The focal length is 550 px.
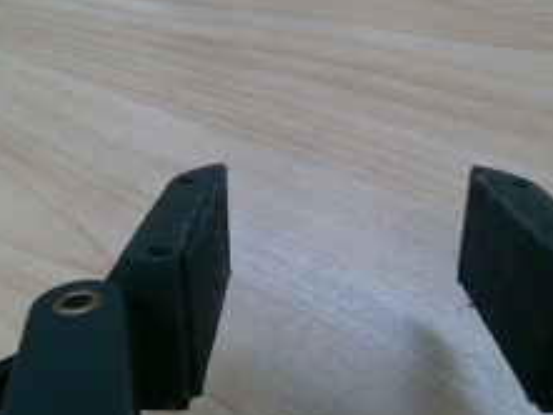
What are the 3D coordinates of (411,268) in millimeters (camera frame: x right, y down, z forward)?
(32, 14, 126)

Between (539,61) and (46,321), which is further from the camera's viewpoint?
(539,61)

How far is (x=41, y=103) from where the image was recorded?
0.165 meters

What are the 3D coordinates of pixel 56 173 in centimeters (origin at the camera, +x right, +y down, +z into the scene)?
(-5.9, -0.9, 14.9)

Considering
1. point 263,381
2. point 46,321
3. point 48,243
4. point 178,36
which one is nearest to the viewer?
point 46,321

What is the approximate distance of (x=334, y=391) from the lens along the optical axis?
0.364 feet

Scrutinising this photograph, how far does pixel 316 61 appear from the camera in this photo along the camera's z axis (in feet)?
0.555

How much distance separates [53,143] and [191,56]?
1.98 inches

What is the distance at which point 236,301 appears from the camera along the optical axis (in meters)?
0.124

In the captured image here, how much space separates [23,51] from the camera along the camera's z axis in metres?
0.180

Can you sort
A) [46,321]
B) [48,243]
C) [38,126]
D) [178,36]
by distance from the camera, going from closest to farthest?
[46,321], [48,243], [38,126], [178,36]

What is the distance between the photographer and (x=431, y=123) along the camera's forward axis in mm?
151

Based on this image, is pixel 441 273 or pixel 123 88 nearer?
pixel 441 273

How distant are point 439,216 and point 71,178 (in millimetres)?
96

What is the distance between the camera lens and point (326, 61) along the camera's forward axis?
0.169 meters

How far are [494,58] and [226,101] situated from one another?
0.276 feet

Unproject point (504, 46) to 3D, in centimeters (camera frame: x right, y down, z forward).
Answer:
(7.3, -5.2, 16.9)

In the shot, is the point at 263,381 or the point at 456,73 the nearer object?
the point at 263,381

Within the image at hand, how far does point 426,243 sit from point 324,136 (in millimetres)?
42

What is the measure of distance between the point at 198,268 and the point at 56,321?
21 mm

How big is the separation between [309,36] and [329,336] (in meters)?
0.103

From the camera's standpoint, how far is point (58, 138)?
156mm

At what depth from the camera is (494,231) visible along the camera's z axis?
0.283 ft
